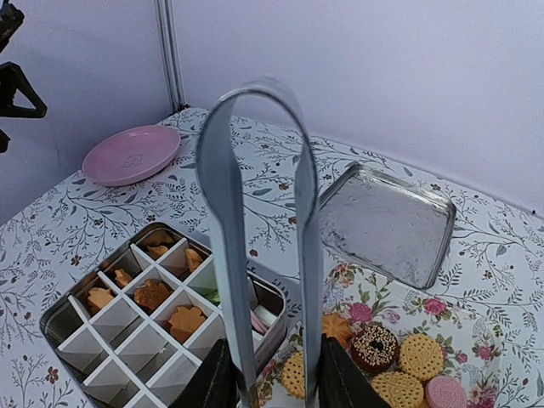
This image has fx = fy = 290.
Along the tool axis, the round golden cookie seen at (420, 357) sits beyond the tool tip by 7.2 centimetres.
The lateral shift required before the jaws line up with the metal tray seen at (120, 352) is 12.7 centimetres to the left.
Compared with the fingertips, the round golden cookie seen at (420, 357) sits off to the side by 13.5 centimetres to the right.
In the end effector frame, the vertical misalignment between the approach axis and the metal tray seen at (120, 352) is 10.7 centimetres down.
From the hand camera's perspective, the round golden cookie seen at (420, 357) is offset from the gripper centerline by 13.4 centimetres down.
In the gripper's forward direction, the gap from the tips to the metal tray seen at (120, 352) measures 6.1 centimetres.
